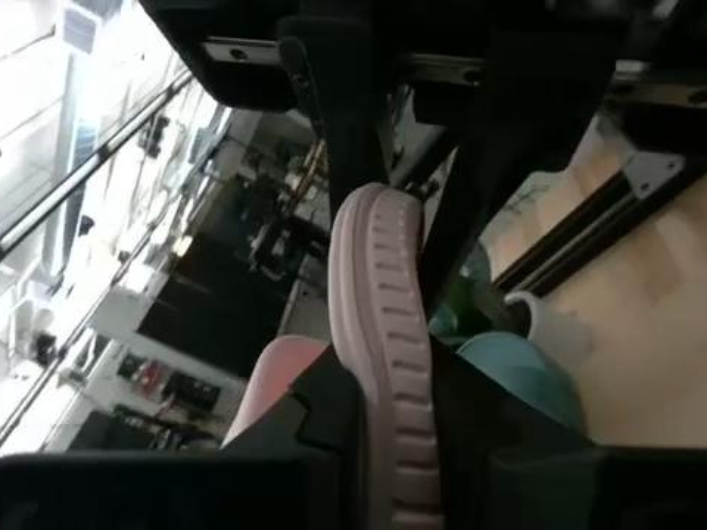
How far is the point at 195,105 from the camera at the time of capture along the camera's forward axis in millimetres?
4417

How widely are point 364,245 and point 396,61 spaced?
0.205ft

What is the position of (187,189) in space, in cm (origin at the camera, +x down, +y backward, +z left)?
(-71.9, -447.1, 157.4)

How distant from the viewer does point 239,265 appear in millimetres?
4413

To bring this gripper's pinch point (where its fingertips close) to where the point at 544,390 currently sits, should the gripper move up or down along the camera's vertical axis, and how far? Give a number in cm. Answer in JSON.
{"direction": "down", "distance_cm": 5.2}

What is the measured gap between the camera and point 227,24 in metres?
0.146

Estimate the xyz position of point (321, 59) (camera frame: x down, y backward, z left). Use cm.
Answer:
(-5.3, -12.3, 0.8)

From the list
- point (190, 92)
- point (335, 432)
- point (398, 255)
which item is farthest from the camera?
point (190, 92)

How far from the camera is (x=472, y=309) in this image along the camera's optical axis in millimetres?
414

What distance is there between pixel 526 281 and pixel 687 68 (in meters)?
0.485

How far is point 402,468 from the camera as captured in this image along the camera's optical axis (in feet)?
0.237

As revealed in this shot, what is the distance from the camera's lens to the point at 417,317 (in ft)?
0.282

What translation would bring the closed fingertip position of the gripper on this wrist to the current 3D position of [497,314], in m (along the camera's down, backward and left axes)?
(0.024, -0.320, -0.121)

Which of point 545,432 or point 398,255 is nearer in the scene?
point 545,432

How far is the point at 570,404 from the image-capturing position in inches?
10.93

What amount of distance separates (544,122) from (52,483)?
0.113 meters

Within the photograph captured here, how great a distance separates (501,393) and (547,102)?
0.070 metres

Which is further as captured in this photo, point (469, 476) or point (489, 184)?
point (489, 184)

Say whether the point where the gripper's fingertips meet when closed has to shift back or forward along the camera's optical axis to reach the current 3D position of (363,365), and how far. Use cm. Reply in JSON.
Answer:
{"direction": "back", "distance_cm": 3.1}

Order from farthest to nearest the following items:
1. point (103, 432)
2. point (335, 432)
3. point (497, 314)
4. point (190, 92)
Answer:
point (190, 92) → point (103, 432) → point (497, 314) → point (335, 432)

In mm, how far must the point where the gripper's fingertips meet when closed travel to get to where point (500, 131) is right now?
59

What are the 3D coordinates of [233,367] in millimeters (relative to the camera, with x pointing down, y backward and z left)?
(936, -4318, 1102)

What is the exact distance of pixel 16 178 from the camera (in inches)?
140.25

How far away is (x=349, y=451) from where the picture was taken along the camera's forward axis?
2.56 inches

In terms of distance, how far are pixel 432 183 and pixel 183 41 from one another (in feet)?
2.523

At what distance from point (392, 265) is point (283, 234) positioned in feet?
14.288

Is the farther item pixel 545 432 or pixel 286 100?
pixel 286 100
